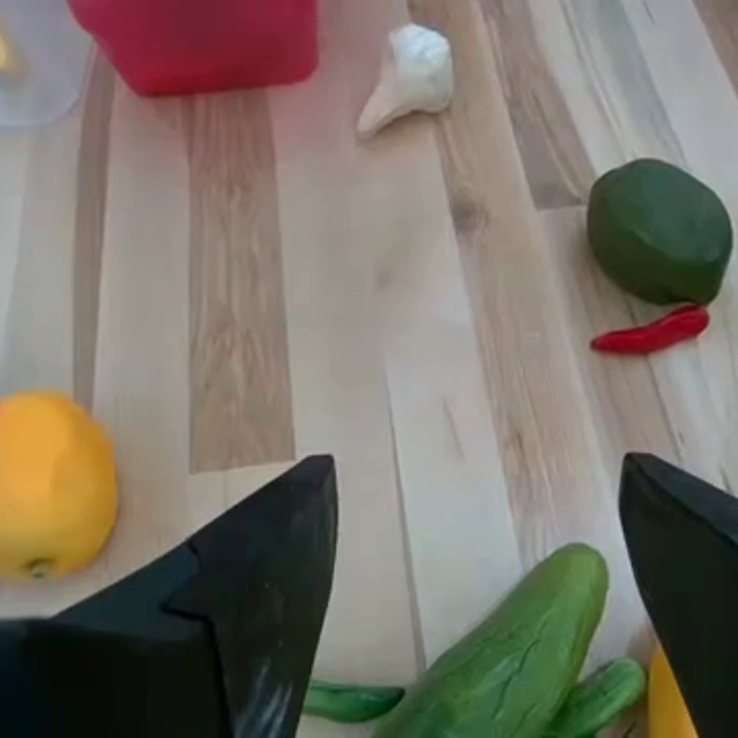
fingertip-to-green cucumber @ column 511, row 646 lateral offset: right: 0.02 m
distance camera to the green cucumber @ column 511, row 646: 0.23 m
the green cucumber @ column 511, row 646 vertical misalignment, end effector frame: down: 0.11 m
